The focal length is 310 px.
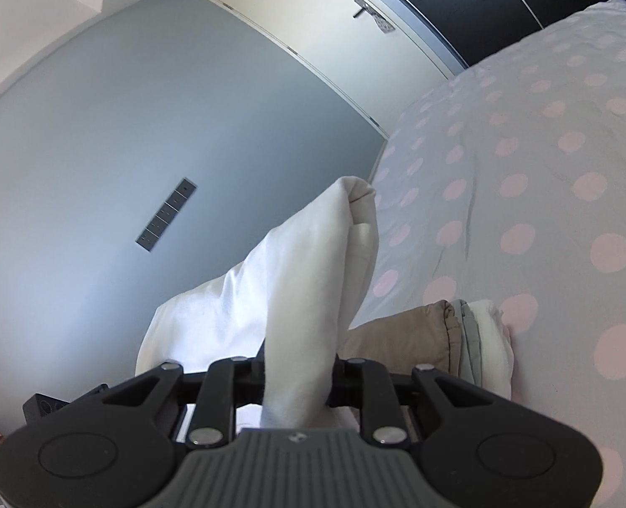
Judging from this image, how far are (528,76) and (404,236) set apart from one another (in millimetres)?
675

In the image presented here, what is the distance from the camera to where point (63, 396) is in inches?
39.70

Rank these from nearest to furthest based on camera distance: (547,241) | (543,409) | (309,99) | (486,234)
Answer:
(543,409) → (547,241) → (486,234) → (309,99)

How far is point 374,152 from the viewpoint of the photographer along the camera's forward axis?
95.32 inches

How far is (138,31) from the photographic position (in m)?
1.50

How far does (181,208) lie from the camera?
1529 millimetres

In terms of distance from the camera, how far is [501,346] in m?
0.28

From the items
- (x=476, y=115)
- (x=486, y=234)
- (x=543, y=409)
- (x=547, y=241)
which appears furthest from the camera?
(x=476, y=115)

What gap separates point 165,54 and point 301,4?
1.02 meters

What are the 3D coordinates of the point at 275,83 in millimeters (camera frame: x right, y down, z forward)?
(-254, -1233, 2015)

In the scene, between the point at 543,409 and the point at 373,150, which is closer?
the point at 543,409

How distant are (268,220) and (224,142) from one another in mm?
545

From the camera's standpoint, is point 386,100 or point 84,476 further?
point 386,100

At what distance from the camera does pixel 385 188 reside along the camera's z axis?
3.338ft

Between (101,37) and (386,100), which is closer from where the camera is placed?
(101,37)

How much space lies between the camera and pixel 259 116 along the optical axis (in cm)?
188.4

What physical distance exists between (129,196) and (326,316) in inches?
63.53

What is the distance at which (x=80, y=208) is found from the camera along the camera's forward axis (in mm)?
1230

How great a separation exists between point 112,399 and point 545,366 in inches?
17.44

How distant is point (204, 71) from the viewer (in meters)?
1.73

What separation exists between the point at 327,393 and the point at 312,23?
98.59 inches

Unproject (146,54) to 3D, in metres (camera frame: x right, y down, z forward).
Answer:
(-1.049, -1.313, 1.517)

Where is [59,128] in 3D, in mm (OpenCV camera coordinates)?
(-1360, -715, 1187)
